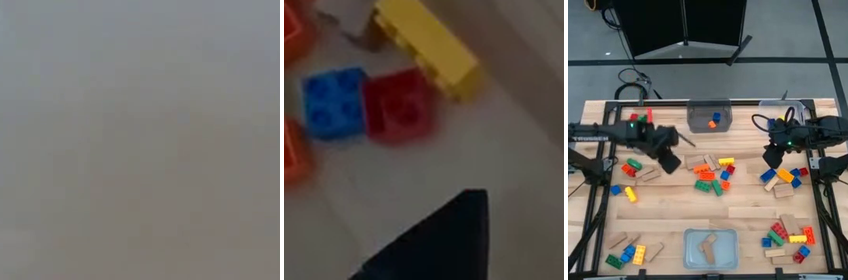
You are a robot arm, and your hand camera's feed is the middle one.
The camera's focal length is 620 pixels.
Question: What is the direct line distance between the spot at pixel (425,210) and the spot at pixel (546,37) (cm)?
Answer: 11.7

Question: Which of the spot at pixel (526,21) or the spot at pixel (403,279) is the shorter distance from the camera?
Answer: spot at pixel (403,279)

Question: Depth to the spot at pixel (546,37), please. Measure in cm.
Answer: 34.3

Question: Work out how far the spot at pixel (431,225) is from the camera's viewpoint. Measure in cm.
Answer: 8.9

Question: The spot at pixel (450,151) is how far from the spot at pixel (526,21) (cm)?
Answer: 8.6

Question: Guess how far the spot at pixel (425,210) is from the lens. Measure in cm.
Answer: 33.9

